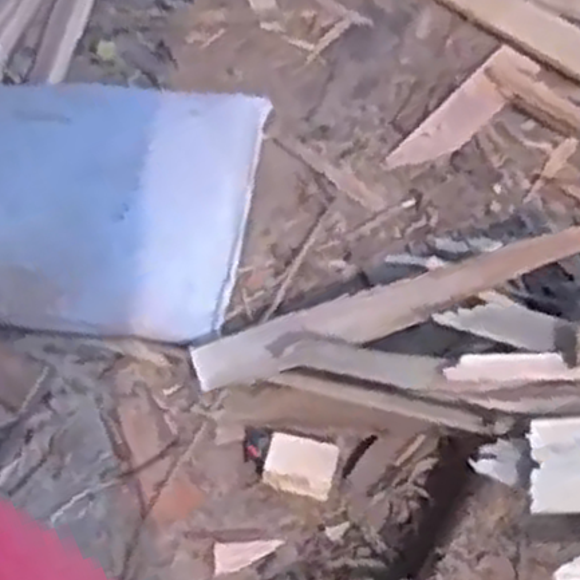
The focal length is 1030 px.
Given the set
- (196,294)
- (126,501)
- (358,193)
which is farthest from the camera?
(358,193)

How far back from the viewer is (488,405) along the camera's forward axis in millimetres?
1369

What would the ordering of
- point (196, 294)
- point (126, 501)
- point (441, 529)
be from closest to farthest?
point (441, 529)
point (126, 501)
point (196, 294)

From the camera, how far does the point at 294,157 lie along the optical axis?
2.001 m

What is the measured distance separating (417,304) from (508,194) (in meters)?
0.479

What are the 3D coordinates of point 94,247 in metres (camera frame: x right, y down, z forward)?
(-0.336, -0.073, 1.749)

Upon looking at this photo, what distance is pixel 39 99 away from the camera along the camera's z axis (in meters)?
1.973

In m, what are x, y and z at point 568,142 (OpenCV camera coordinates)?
(0.535, -0.282, 2.008)

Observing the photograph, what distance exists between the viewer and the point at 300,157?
78.22 inches

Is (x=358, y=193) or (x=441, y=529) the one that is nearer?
(x=441, y=529)

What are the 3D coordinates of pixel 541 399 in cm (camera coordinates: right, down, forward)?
(32.6, 14.3, 134.2)

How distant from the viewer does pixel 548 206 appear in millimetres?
1923

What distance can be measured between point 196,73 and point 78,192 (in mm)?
470

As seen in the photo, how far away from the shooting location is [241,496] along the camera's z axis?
5.013 feet

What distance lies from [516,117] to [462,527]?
992mm

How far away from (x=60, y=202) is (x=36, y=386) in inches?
14.94

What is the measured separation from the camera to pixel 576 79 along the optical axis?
6.977ft

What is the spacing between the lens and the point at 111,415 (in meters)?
1.641

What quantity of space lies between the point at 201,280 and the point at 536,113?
784mm

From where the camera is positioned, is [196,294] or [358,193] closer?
[196,294]

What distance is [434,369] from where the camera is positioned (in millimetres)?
1406

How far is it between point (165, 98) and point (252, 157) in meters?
0.207

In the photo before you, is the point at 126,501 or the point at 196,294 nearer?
the point at 126,501
